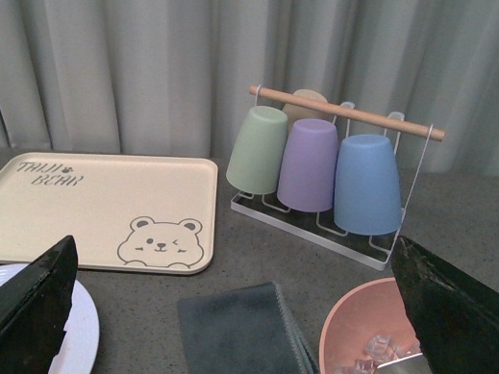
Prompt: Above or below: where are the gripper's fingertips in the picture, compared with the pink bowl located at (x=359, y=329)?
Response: above

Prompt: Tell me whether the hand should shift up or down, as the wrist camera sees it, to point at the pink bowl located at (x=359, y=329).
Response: down

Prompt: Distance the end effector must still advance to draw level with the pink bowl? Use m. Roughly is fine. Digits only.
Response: 0.15

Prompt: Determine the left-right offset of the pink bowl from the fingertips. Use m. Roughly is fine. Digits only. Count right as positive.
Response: +0.14

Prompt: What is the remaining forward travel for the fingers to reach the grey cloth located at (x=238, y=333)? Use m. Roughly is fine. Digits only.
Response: 0.18

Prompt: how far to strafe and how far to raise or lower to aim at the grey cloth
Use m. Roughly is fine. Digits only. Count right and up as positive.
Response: (+0.04, -0.29)

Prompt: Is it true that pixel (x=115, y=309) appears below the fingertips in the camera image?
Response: yes

